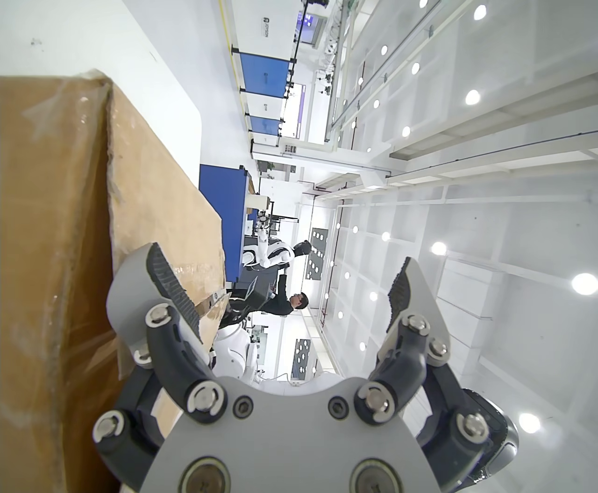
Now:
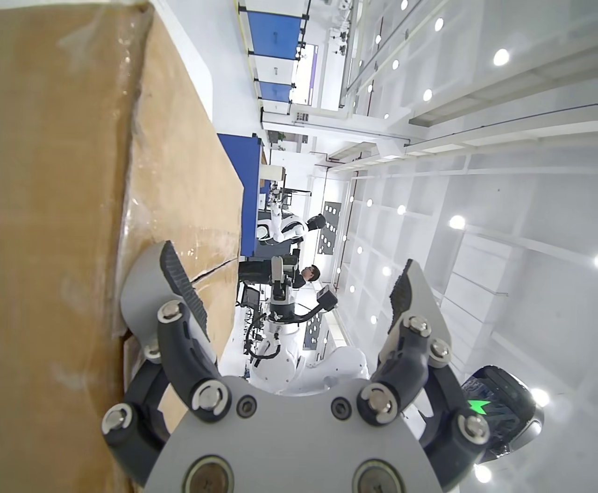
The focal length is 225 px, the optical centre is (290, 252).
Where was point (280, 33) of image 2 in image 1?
[270, 74]
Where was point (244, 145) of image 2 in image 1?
[230, 176]
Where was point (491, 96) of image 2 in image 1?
[464, 133]
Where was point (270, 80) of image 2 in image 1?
[260, 115]
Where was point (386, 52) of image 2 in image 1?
[368, 92]
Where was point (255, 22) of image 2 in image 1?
[246, 63]
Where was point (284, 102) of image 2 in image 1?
[273, 135]
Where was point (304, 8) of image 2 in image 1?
[292, 52]
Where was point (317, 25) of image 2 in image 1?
[305, 67]
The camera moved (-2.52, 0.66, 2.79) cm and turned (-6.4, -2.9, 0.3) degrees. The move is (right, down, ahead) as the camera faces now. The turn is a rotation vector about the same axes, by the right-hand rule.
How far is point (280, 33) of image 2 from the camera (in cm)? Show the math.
Match in image 1: (270, 74)
Lens distortion: too large to triangulate
Estimated depth ~ 343.4 cm
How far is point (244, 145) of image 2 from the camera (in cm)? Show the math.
Match in image 1: (230, 176)
Lens distortion: small
Without the rotation = (230, 176) rotated by (6.4, 2.9, -0.3) degrees = (239, 148)
Disparity in x = 239 - 244 = -5 px, too small to triangulate
Estimated depth ~ 107.7 cm
